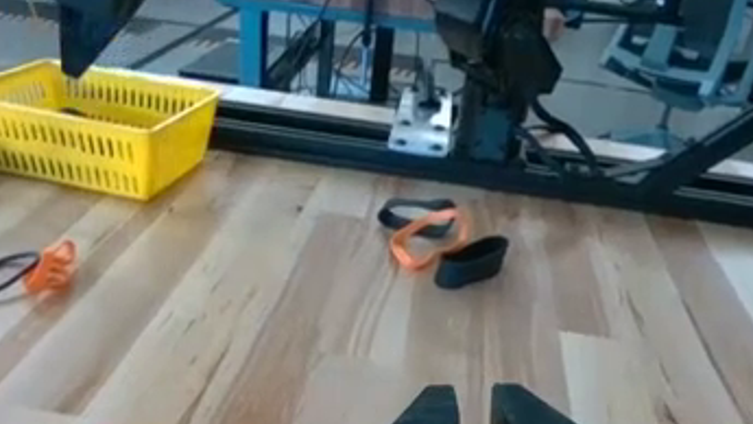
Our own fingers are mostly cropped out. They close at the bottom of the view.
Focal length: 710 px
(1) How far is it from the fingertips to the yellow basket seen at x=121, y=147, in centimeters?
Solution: 41.9
